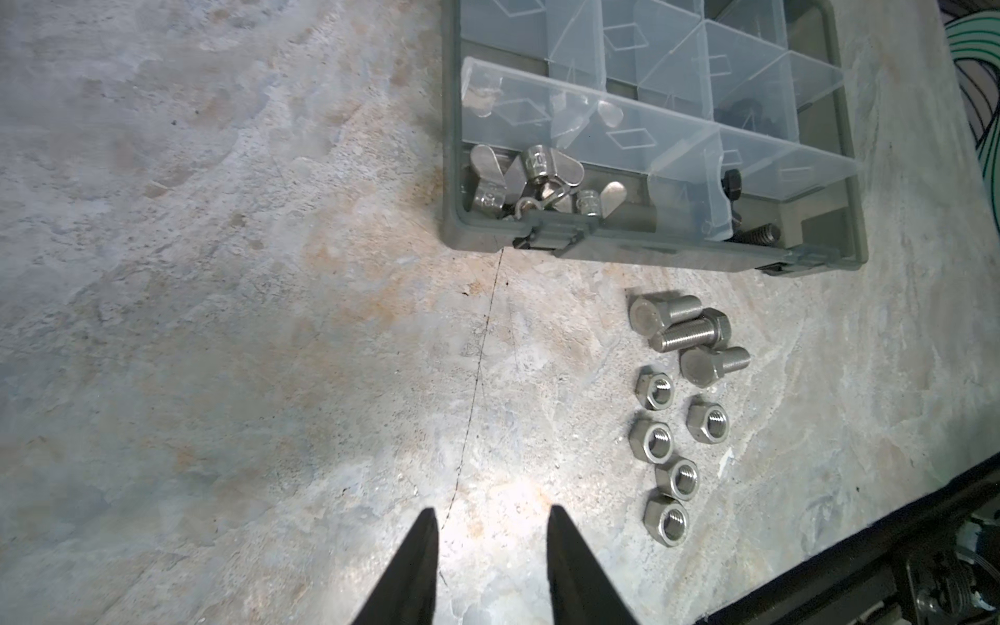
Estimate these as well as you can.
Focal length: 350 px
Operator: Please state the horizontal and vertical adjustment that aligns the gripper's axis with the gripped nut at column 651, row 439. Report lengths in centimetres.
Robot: right: 10.4 cm, down: 7.9 cm
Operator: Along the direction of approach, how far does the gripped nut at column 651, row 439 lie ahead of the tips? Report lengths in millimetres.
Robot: 108 mm
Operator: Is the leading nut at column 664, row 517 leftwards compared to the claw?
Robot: no
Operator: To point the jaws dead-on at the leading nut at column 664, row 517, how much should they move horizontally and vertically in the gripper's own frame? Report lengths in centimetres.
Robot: right: 10.6 cm, down: 10.8 cm
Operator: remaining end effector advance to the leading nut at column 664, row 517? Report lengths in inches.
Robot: 3.1 in
